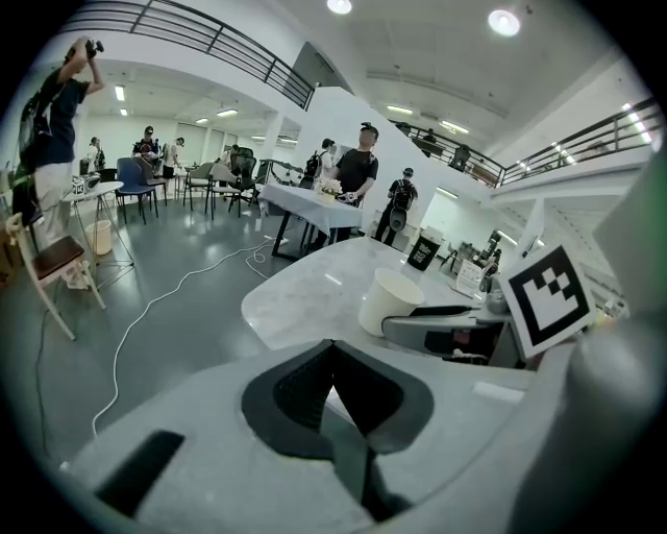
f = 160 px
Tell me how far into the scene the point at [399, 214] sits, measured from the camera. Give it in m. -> 2.716 m or so.
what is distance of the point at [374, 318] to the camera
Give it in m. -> Looks like 0.186 m.
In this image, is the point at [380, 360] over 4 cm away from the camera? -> Yes
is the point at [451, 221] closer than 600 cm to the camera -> Yes
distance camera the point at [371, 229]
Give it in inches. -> Approximately 130.0 in.
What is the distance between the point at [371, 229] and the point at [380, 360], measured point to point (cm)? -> Approximately 341.2 cm.
